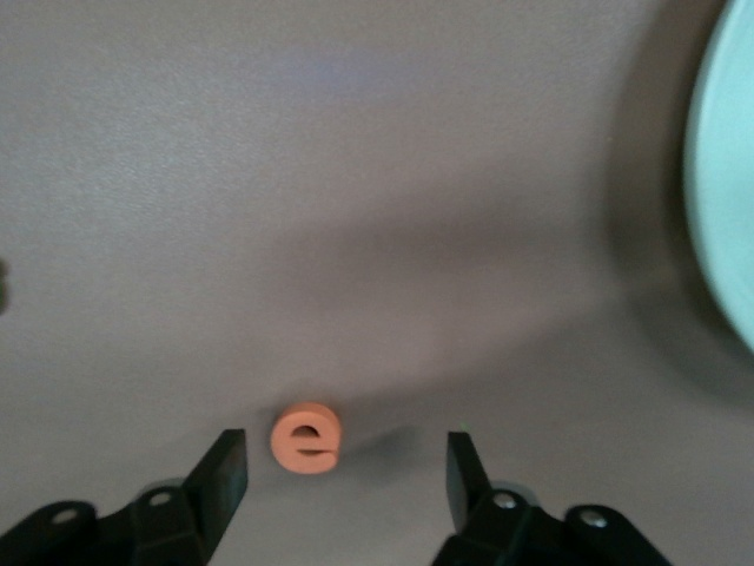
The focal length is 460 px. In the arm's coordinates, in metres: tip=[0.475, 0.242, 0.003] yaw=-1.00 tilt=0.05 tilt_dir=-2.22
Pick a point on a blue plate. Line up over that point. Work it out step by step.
Blue plate: at (721, 120)
Where the gripper would land: (351, 433)
Offset right in the image ≈ 0.121 m
Offset up in the image ≈ 0.112 m
Image right, in the arm's axes = (cos(yaw), sin(yaw)) = (cos(-1.00), sin(-1.00)) = (0.540, -0.841)
Image up, in the arm's axes = (-sin(yaw), cos(yaw)) = (0.841, 0.540)
Move = offset right · image right + offset up · image up = 0.121 · (0.540, -0.841) + 0.112 · (0.841, 0.540) = (0.160, -0.041) m
Target = tip + move = (0.475, 0.242) + (0.160, -0.041) = (0.635, 0.201) m
Distance to move = √(0.160² + (-0.041)²) = 0.165 m
Already lined up (within 0.02 m)? 0.165 ≥ 0.02, so no
